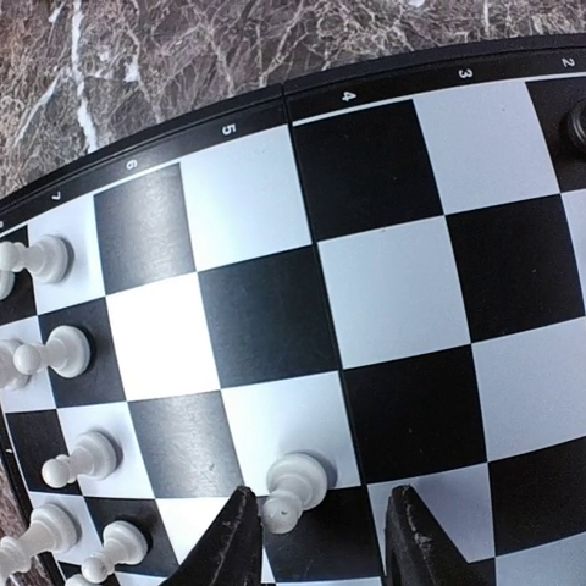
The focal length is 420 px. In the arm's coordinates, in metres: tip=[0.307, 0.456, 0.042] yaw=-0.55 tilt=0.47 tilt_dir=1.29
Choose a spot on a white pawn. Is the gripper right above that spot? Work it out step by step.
White pawn: at (297, 479)
Going straight down, the gripper lands at: (326, 496)
Gap right in the image: about -0.007 m
Gap up in the image: about 0.006 m
Image right, in the arm's axes = (cos(yaw), sin(yaw)) = (cos(-0.55), sin(-0.55)) = (0.853, -0.523)
Image up, in the arm's axes = (-sin(yaw), cos(yaw)) = (0.523, 0.853)
Move = gap right * image right + gap up * image up = -0.007 * (0.853, -0.523) + 0.006 * (0.523, 0.853) = (-0.003, 0.009) m
Target = tip + move = (0.307, 0.456) + (-0.003, 0.009) = (0.304, 0.465) m
Distance to move = sqrt((-0.003)^2 + 0.009^2) = 0.009 m
Lined up (within 0.02 m)? 0.009 < 0.02, so yes
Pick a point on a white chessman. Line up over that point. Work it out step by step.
White chessman: at (47, 259)
Going straight down, the gripper lands at: (326, 496)
Gap right in the image: about -0.084 m
Gap up in the image: about 0.064 m
Image right, in the arm's axes = (cos(yaw), sin(yaw)) = (cos(-0.55), sin(-0.55)) = (0.853, -0.523)
Image up, in the arm's axes = (-sin(yaw), cos(yaw)) = (0.523, 0.853)
Move = gap right * image right + gap up * image up = -0.084 * (0.853, -0.523) + 0.064 * (0.523, 0.853) = (-0.038, 0.099) m
Target = tip + move = (0.307, 0.456) + (-0.038, 0.099) = (0.269, 0.555) m
Distance to move = sqrt((-0.038)^2 + 0.099^2) = 0.106 m
Lined up before moving (within 0.02 m)? 0.106 >= 0.02, so no
